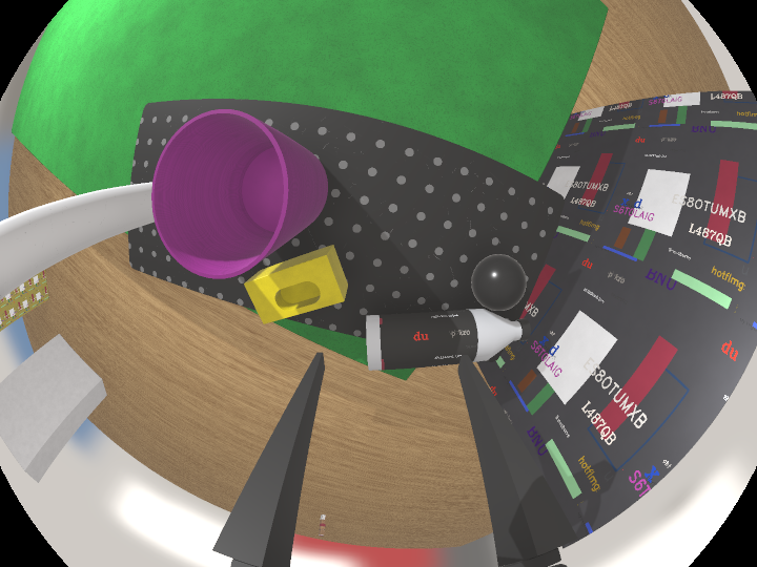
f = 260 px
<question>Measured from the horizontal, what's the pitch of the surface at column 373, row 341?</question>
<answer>~36°</answer>
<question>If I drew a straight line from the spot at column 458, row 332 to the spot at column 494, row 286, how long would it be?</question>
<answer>~65 millimetres</answer>
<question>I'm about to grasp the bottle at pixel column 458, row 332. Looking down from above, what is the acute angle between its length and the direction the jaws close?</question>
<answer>~4°</answer>
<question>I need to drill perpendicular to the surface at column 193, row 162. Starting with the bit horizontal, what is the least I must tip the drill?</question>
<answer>~1°</answer>
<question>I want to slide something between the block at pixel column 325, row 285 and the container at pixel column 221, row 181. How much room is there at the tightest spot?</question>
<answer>~27 millimetres</answer>
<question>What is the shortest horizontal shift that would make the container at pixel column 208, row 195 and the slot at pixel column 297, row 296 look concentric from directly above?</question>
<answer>~115 millimetres</answer>
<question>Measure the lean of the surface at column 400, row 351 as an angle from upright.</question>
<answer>~75°</answer>
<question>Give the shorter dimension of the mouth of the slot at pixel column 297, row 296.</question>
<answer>~27 millimetres</answer>
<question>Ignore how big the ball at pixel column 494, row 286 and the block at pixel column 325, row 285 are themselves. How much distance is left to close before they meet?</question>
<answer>~144 millimetres</answer>
